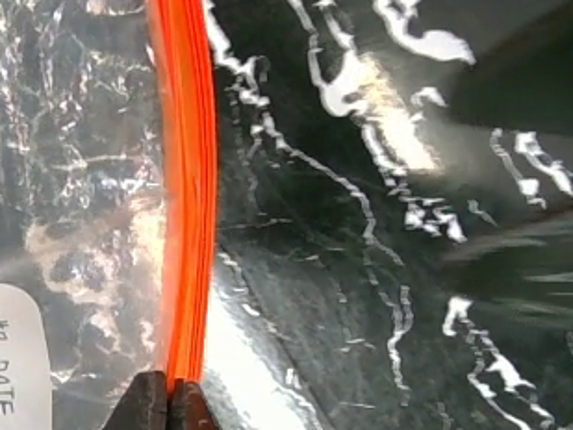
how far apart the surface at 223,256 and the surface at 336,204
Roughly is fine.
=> 5 cm
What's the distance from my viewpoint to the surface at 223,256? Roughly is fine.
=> 29 cm
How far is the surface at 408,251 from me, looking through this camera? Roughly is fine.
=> 31 cm
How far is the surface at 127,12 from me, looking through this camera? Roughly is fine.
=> 27 cm
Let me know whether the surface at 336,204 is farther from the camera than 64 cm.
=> no
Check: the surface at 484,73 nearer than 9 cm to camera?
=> no
